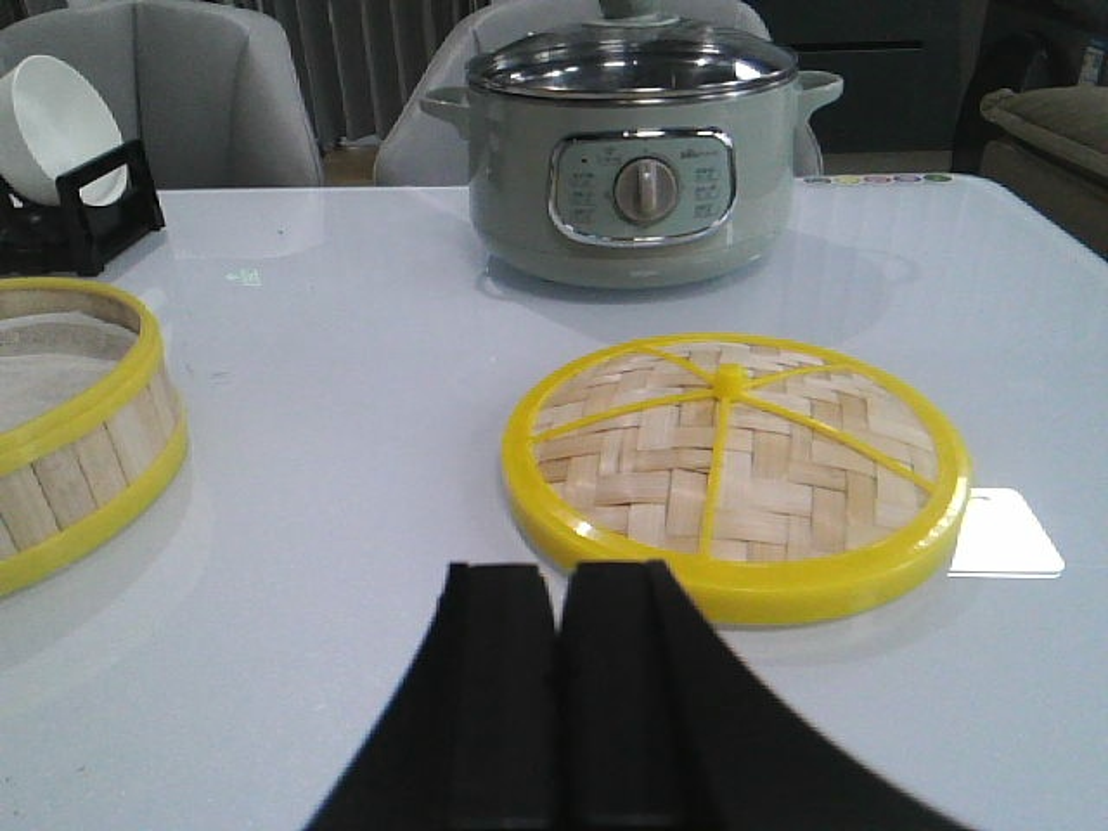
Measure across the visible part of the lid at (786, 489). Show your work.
Actual span ≈ 21.0 cm
Endpoints: (515, 412), (956, 538)
Span in pixels = √((956 - 515)² + (538 - 412)²) = 459 px
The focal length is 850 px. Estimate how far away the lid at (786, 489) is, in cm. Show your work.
Depth = focal length × actual span / span in pixels = 850 × 21.0 / 459 = 38.9 cm
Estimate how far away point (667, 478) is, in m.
0.370
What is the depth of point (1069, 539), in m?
0.377
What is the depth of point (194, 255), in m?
0.708
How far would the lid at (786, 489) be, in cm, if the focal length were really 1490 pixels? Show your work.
Depth = focal length × actual span / span in pixels = 1490 × 21.0 / 459 = 68.2 cm
